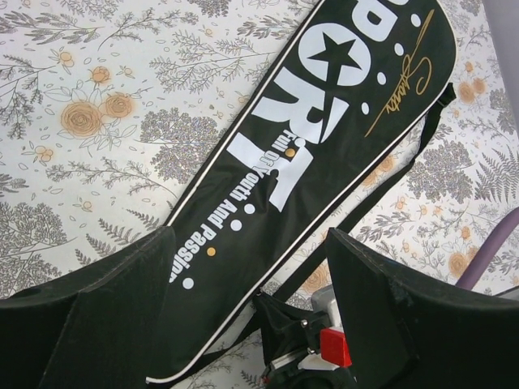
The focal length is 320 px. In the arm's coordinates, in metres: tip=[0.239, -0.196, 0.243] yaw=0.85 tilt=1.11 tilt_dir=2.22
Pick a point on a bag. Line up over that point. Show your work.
Bag: at (365, 66)
Spot straight below the gripper: (180, 248)
Offset right in the picture ≈ 0.241 m
Offset up in the picture ≈ 0.256 m
Picture right, in the arm's axes = (cos(yaw), sin(yaw)) = (cos(0.85), sin(0.85)) = (0.660, 0.751)
Picture up, in the arm's axes = (-sin(yaw), cos(yaw)) = (-0.751, 0.660)
Move = offset right × picture right + offset up × picture up = 0.241 × (0.660, 0.751) + 0.256 × (-0.751, 0.660) = (-0.033, 0.350) m
Goal = tip + move = (0.239, -0.196) + (-0.033, 0.350) = (0.206, 0.154) m
Distance to move = √((-0.033)² + 0.350²) = 0.352 m
Lined up before moving (within 0.02 m)? 0.352 ≥ 0.02, so no
